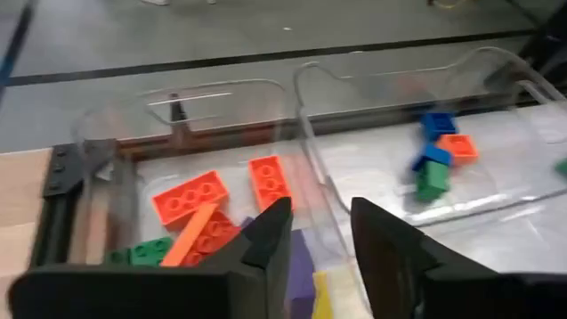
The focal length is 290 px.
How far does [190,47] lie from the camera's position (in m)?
1.887

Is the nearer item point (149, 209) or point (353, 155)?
point (149, 209)

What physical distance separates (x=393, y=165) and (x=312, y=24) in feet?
6.801

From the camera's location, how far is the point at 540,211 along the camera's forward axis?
12.78 inches

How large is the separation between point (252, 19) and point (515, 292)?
2.362 metres

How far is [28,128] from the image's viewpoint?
1.418m

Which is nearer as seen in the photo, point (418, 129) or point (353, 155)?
point (353, 155)

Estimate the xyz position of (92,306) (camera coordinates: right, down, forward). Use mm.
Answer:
(-25, 19, 37)

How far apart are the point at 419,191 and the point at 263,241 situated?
0.947 feet

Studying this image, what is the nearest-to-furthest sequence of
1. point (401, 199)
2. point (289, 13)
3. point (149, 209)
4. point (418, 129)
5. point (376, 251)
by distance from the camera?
point (376, 251) → point (149, 209) → point (401, 199) → point (418, 129) → point (289, 13)

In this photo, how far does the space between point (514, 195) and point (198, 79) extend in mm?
1667

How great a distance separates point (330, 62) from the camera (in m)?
1.920

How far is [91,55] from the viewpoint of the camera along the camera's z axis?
5.822ft

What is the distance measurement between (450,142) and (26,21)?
261.4 cm

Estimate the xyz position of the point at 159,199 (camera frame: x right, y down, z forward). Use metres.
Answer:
(-0.115, 0.037, 0.269)

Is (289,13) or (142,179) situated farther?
(289,13)

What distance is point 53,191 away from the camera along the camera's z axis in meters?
0.273

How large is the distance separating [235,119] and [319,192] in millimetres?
132

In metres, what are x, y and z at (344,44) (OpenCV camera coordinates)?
(0.437, -0.819, 2.043)

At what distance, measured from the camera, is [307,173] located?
1.083 ft

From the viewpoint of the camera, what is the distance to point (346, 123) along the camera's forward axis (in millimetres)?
360

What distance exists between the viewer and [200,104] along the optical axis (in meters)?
0.356

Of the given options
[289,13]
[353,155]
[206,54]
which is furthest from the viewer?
[289,13]
